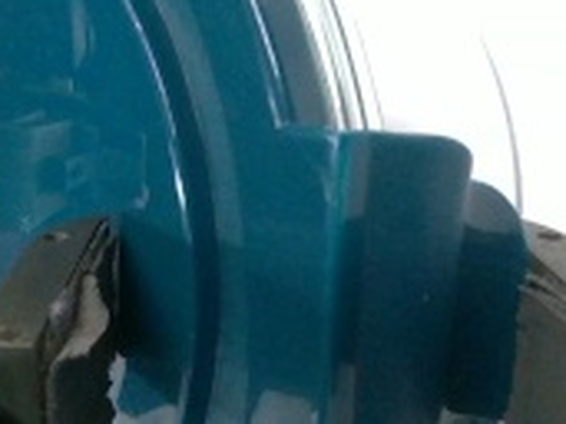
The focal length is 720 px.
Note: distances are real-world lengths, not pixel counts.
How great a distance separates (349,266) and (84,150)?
5.6cm

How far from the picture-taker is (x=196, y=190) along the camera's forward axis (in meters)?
0.085

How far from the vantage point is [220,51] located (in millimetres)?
80

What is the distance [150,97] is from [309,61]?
0.074ft

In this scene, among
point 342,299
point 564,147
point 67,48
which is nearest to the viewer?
point 342,299

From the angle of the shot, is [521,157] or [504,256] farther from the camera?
[521,157]

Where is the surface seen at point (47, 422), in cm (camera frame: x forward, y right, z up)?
(6.9, -2.3, -2.1)

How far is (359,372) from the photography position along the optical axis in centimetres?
7.4

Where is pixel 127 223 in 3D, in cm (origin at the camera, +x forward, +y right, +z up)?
(9.7, -2.1, -0.2)

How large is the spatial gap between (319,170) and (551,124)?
110mm

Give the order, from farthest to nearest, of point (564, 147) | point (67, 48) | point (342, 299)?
point (564, 147) → point (67, 48) → point (342, 299)

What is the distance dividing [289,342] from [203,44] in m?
0.035

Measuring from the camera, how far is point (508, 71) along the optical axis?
17.6cm

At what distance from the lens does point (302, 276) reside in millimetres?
74

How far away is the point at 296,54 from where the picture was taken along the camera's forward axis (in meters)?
0.076

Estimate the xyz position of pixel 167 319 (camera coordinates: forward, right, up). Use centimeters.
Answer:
(9.2, -1.5, -1.4)

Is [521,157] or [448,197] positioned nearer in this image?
[448,197]

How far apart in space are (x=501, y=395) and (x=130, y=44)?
0.208 feet

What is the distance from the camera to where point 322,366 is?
73 mm

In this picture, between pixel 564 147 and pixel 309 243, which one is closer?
pixel 309 243

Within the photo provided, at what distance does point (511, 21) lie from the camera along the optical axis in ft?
0.591

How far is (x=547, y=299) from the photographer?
0.270 feet

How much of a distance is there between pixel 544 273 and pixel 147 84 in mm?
53
